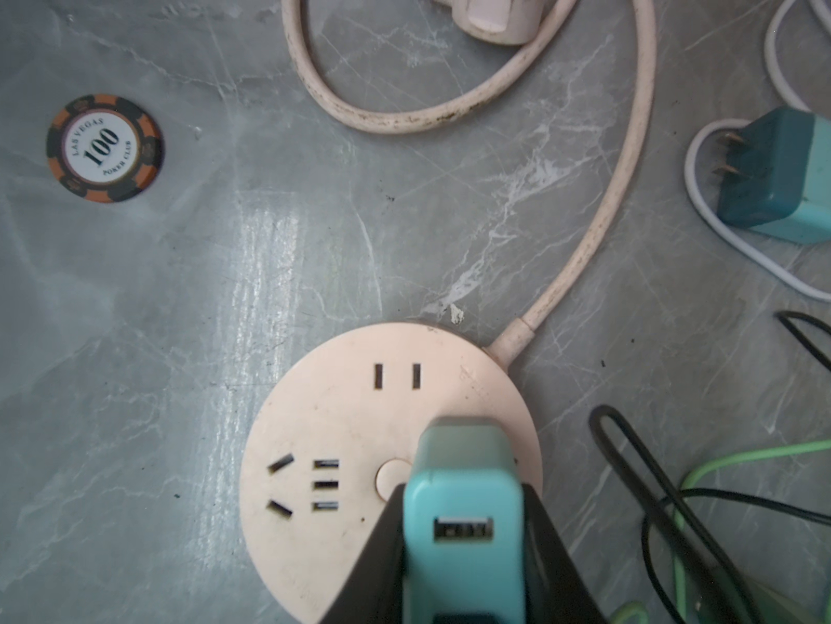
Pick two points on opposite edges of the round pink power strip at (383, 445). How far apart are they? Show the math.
Physical size ≈ 9.6 cm
Edge pixels: (242, 527), (506, 375)
Size in pixels = √((506 - 242)² + (527 - 375)²) = 305 px
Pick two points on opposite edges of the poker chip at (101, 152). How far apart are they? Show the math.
Physical size ≈ 4.0 cm
Edge pixels: (80, 196), (128, 100)
Size in pixels = √((128 - 80)² + (196 - 100)²) = 107 px
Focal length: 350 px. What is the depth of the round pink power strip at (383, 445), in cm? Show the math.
Depth = focal length · physical size / size in pixels = 350 · 9.6 / 305 = 11.0 cm
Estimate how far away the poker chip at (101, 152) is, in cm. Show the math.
Depth = focal length · physical size / size in pixels = 350 · 4.0 / 107 = 13.1 cm
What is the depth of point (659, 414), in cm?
15.6
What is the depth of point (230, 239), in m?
0.142
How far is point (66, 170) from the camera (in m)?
0.135
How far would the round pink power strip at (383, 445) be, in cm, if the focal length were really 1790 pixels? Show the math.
Depth = focal length · physical size / size in pixels = 1790 · 9.6 / 305 = 56.3 cm
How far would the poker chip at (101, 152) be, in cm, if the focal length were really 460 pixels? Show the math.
Depth = focal length · physical size / size in pixels = 460 · 4.0 / 107 = 17.2 cm
